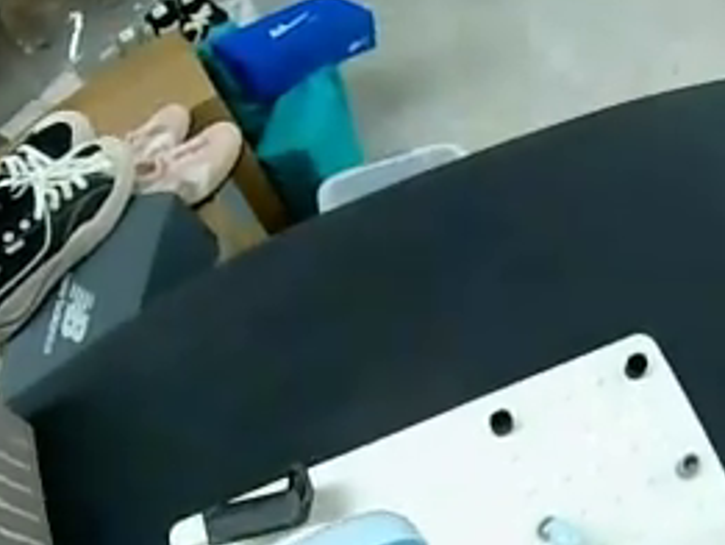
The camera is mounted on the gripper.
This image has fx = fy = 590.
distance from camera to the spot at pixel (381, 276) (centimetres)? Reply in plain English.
The estimated depth of the spot at pixel (381, 276) from the camera is 37.8 centimetres.
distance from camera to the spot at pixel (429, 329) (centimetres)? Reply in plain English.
The estimated depth of the spot at pixel (429, 329) from the camera is 34.6 centimetres.
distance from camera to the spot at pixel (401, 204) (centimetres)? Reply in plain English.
The estimated depth of the spot at pixel (401, 204) from the camera is 41.0 centimetres.
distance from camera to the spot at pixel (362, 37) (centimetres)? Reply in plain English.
The estimated depth of the spot at pixel (362, 37) from the camera is 131.9 centimetres.
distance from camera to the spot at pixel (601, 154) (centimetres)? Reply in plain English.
The estimated depth of the spot at pixel (601, 154) from the camera is 39.6 centimetres.
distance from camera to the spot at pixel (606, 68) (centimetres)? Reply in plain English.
The estimated depth of the spot at pixel (606, 68) from the camera is 161.0 centimetres.
